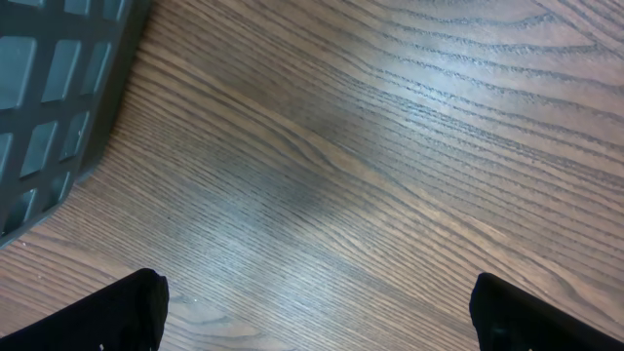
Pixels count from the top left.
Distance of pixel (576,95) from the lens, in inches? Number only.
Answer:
7.2
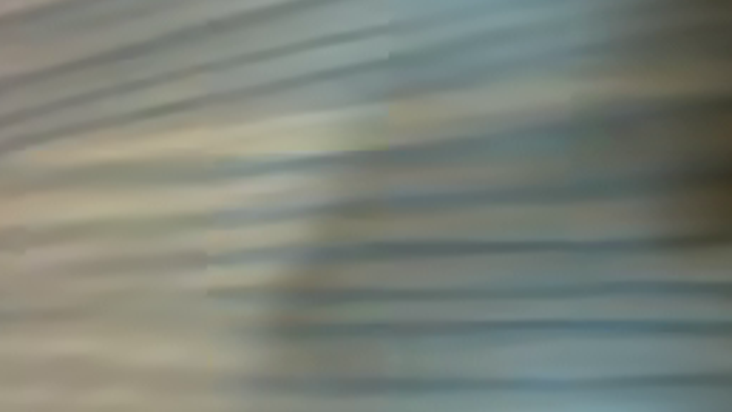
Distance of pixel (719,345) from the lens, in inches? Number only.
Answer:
5.0
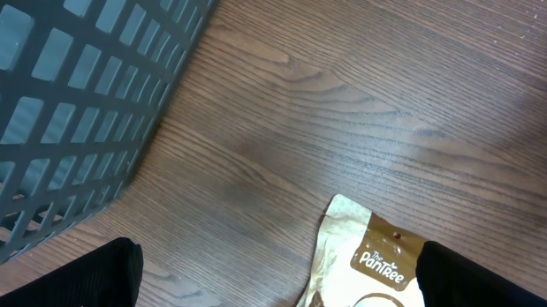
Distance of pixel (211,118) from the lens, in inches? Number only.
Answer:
12.8
